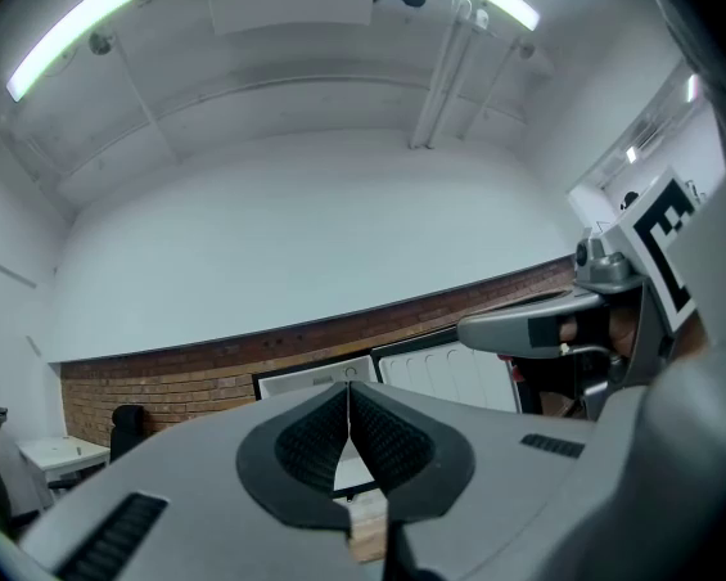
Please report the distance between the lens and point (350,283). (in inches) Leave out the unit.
39.5

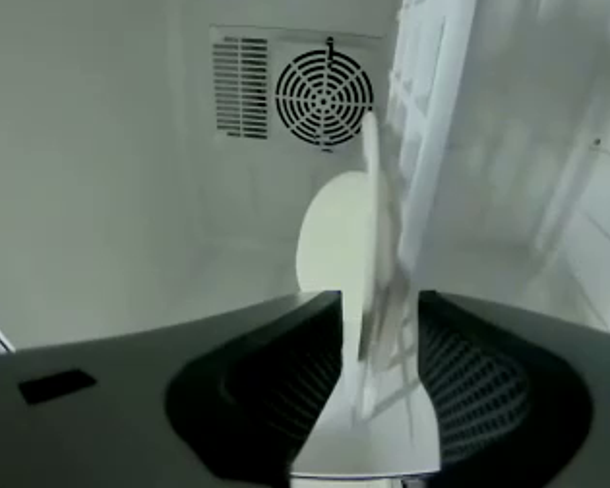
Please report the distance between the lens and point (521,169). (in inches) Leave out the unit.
8.7

